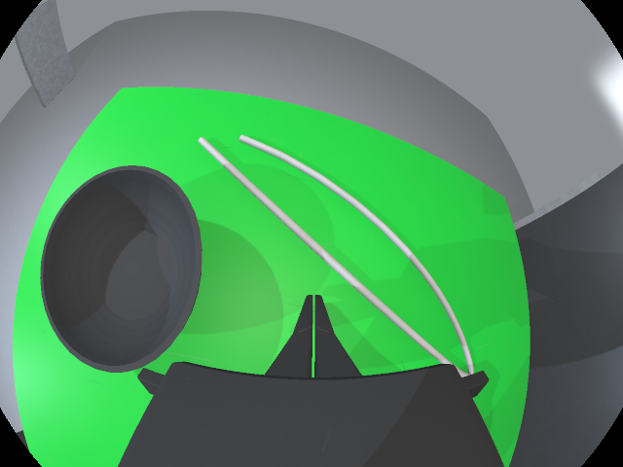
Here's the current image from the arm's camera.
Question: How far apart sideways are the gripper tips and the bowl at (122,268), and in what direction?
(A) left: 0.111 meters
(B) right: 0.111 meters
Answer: A

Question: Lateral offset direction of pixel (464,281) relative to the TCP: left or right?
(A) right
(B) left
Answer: A

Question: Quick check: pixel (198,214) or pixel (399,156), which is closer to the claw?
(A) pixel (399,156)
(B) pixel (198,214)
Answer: B

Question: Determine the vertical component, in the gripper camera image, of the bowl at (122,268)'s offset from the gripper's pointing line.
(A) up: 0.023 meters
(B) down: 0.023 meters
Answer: A

